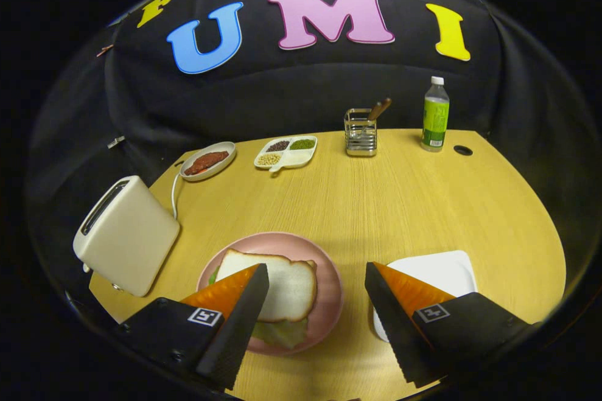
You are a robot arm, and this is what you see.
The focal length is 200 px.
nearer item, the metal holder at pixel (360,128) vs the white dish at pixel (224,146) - the metal holder
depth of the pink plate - 0.28 m
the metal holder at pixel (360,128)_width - 0.07 m
